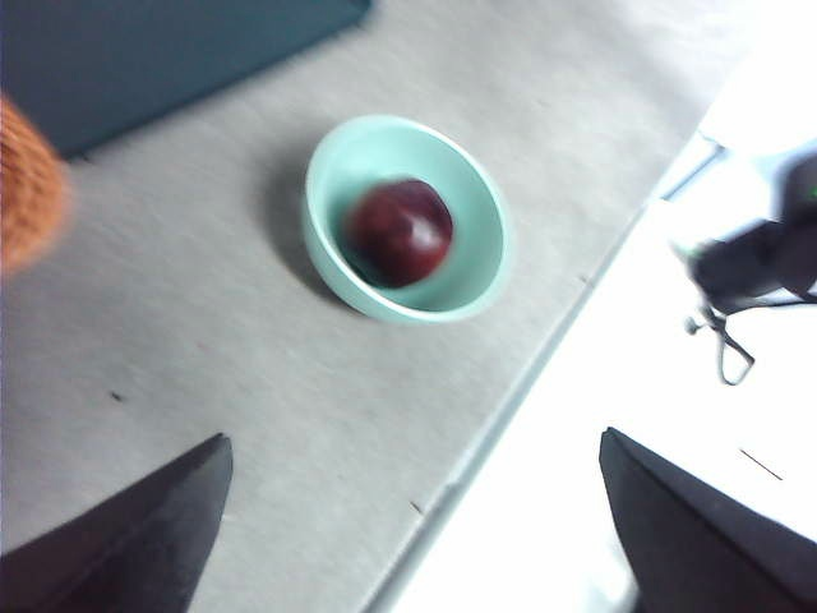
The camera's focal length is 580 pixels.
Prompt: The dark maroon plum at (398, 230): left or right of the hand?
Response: Left.

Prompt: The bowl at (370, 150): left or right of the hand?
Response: Left.

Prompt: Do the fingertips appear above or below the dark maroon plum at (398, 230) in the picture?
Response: Below.

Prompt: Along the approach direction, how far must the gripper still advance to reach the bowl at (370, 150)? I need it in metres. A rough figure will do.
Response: 0.24 metres.

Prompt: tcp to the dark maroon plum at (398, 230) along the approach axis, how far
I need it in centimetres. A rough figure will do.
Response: 19 centimetres.

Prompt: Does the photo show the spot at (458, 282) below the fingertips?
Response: No.

